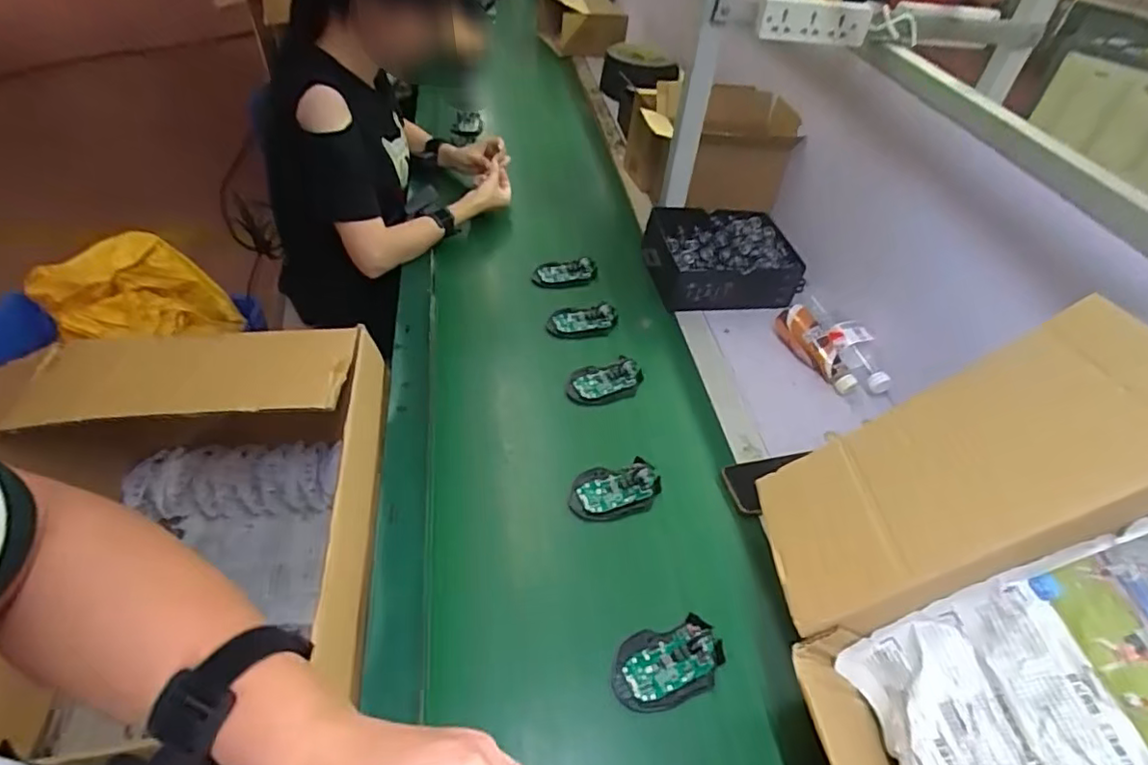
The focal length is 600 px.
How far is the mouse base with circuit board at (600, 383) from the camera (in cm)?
87.8
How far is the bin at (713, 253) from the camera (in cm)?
107.2
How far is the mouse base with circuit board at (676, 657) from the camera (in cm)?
60.3
